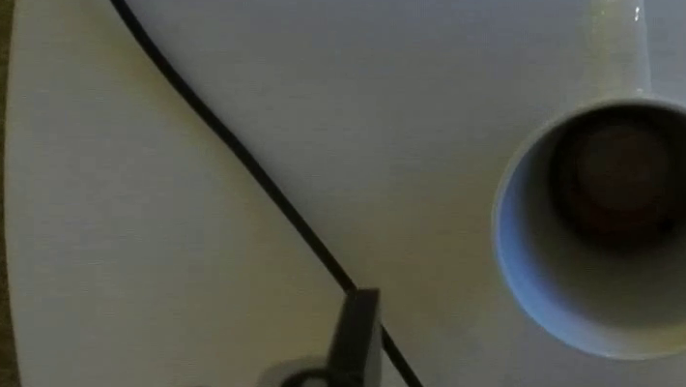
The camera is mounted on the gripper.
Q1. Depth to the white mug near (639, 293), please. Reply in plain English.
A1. Its depth is about 0.240 meters.

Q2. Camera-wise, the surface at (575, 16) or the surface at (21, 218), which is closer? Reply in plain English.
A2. That's the surface at (575, 16).

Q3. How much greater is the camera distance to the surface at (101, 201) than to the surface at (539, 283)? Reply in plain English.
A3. The surface at (101, 201) is farther by 0.180 meters.

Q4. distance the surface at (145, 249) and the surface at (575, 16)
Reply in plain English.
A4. Best guess: 0.255 meters.

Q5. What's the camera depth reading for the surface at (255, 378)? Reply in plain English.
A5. It's roughly 0.397 meters from the lens.

